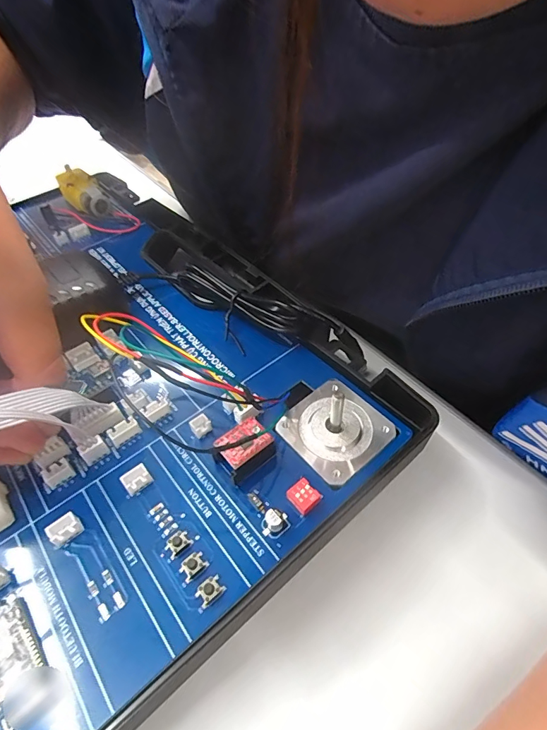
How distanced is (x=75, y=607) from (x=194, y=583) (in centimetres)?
4.1

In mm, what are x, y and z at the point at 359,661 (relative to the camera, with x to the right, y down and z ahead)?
(33, 113, 160)

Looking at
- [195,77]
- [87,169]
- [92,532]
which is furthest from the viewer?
[87,169]

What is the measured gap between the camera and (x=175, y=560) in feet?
0.505

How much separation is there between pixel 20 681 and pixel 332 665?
106 millimetres

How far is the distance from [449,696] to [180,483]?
126 mm

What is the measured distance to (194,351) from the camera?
0.730ft

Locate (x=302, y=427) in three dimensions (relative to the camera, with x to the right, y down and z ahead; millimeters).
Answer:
(13, 28, 186)

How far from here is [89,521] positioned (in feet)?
0.545

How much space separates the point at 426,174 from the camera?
17.0 centimetres

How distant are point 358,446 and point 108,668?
0.384ft

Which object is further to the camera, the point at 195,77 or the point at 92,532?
the point at 195,77

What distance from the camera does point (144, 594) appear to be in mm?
147

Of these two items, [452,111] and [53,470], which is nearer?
[452,111]

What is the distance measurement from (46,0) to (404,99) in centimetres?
19.5

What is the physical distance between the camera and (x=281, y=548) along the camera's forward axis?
0.155m

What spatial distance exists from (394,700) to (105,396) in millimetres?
167

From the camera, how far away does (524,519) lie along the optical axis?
19.3 cm

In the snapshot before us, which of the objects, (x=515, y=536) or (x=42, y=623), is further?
(x=515, y=536)

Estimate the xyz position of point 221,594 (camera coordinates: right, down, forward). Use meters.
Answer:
(-0.018, 0.080, 0.146)

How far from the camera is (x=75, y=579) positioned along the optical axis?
15.1cm

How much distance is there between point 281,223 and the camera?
0.227 metres

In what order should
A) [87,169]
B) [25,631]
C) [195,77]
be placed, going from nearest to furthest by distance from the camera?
[25,631] → [195,77] → [87,169]
